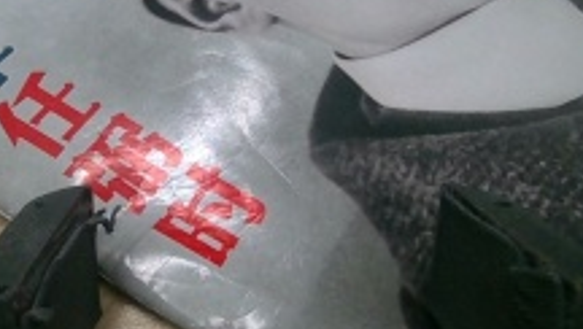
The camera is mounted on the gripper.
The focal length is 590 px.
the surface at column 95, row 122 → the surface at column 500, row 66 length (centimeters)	9
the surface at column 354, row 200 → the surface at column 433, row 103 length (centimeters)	3
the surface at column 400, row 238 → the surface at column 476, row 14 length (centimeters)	6
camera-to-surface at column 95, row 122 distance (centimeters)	12
